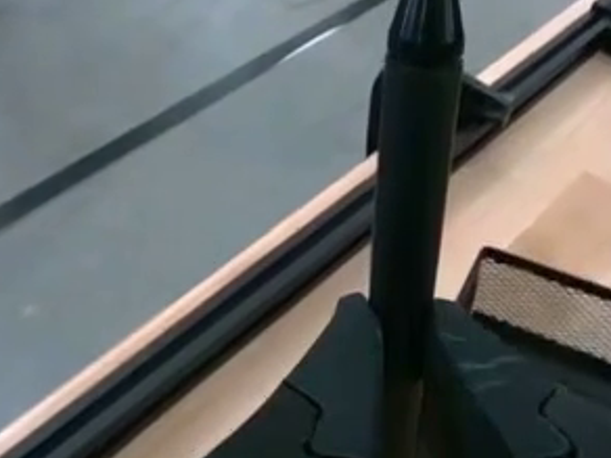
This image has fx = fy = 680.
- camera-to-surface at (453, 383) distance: 8.2 centimeters
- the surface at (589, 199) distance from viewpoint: 35.3 centimeters
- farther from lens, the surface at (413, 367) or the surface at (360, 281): The surface at (360, 281)
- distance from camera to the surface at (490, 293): 28.6 centimeters
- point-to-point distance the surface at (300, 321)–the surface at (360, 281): 3.7 centimeters
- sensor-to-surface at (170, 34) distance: 206.2 centimeters
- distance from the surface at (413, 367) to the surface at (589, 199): 28.9 centimeters
